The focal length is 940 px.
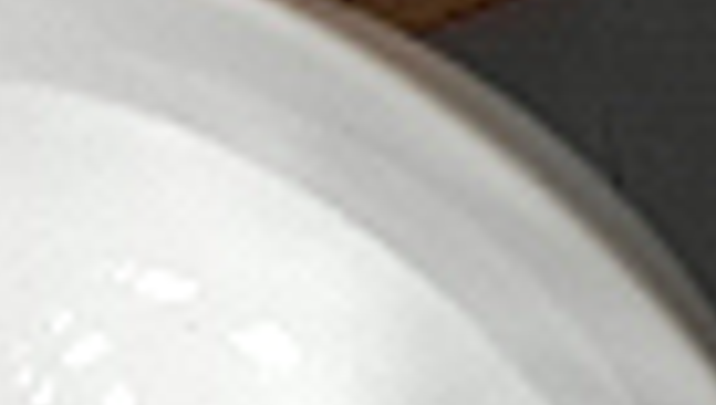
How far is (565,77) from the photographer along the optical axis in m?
0.548

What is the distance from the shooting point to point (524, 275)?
0.115 m

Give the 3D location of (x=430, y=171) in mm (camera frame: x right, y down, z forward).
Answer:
(9, -4, 114)

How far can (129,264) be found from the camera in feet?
0.535

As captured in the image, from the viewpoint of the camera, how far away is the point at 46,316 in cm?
17.0

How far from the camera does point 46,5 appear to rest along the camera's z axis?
0.129m

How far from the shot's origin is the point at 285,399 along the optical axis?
162 mm

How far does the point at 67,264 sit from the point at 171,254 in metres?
0.018

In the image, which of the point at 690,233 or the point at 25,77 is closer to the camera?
the point at 25,77

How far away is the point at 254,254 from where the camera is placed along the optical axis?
15.5cm

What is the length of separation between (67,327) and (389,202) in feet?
0.226

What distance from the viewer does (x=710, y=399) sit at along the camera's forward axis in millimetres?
100

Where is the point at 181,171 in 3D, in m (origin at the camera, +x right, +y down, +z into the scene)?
(-0.026, -0.005, 0.152)

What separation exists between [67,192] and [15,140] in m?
0.011

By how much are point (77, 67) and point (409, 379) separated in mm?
67

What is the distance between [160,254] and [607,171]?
369 millimetres

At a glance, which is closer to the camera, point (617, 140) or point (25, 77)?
point (25, 77)

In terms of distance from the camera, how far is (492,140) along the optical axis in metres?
0.107

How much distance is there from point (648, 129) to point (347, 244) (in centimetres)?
33.7

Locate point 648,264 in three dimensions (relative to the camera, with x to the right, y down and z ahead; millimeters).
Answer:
(34, 7, 106)
